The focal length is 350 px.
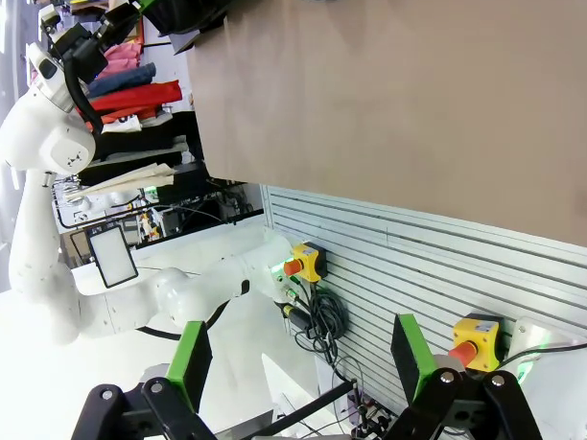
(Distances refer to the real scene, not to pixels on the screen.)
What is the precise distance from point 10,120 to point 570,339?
0.910 metres

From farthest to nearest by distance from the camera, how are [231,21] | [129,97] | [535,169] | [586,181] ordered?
[129,97] > [231,21] > [535,169] > [586,181]

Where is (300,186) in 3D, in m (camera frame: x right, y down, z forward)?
(0.013, -0.061, 0.633)

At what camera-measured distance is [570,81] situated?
8.49 inches

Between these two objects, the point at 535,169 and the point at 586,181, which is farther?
the point at 535,169

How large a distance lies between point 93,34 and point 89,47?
0.025m

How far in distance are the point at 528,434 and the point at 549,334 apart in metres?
0.482

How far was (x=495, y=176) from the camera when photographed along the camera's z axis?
1.033 feet

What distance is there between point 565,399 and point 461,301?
0.260 m

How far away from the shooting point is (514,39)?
0.247 metres

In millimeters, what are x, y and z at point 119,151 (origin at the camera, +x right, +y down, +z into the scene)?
(-1021, -403, 1841)

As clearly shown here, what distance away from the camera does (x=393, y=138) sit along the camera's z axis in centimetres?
42.0

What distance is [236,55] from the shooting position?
696 millimetres

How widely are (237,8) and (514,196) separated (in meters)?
0.639

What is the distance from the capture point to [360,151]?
1.570ft

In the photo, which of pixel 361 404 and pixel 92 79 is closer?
pixel 92 79

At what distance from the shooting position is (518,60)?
0.253 m

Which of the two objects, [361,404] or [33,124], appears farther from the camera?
[361,404]

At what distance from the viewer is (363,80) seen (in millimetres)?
429

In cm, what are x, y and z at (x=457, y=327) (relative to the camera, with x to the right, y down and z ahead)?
(27.0, 17.5, 50.8)

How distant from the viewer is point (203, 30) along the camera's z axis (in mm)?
707

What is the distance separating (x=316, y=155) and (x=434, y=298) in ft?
1.116

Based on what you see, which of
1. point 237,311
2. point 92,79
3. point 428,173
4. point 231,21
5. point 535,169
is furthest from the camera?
point 237,311
